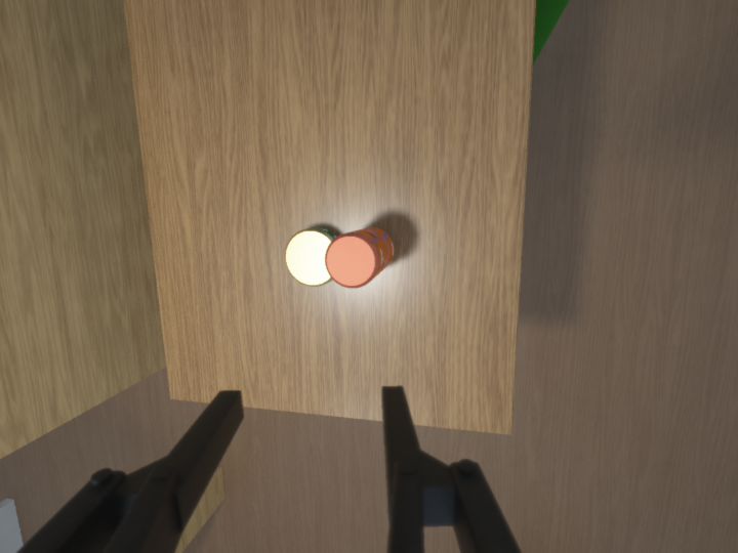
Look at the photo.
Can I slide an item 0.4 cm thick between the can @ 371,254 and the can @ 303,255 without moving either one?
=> Yes
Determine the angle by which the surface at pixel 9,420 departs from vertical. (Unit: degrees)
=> 0
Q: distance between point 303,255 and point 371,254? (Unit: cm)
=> 14.7
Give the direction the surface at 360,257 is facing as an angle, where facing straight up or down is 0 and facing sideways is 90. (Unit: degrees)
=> 0
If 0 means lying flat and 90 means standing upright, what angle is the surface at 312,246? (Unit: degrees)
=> 0
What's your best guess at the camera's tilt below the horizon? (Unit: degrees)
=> 74
